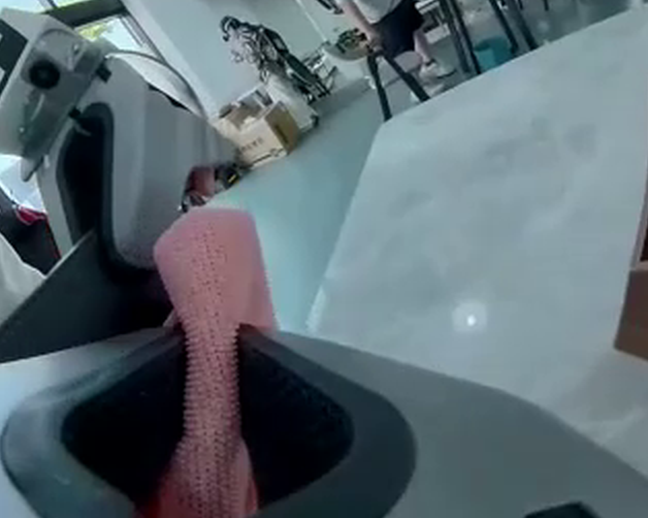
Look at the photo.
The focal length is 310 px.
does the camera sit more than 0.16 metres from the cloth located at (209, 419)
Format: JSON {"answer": false}
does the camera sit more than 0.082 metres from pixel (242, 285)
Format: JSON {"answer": true}
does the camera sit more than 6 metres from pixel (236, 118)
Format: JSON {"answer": false}
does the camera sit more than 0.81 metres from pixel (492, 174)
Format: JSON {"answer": false}
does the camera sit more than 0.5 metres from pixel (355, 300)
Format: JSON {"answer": false}
